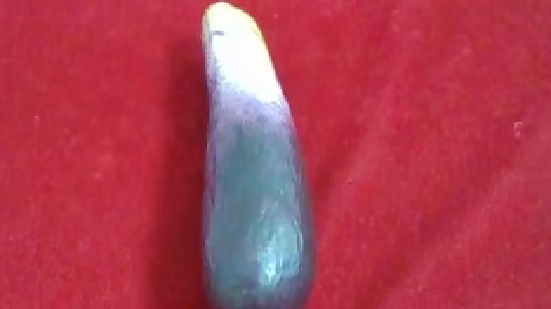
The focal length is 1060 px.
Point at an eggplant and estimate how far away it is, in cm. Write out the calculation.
Location: (252, 179)
Edge pixels: (205, 168), (303, 168)
Span in the image = 303 - 205 = 98 px
Physical span ~ 3.7 cm
Distance from the camera = focal length * physical span / span in the image = 1060 * 3.7 / 98 = 40.0 cm
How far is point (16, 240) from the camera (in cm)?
42.4
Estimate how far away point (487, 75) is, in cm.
46.9
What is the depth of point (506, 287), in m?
0.408
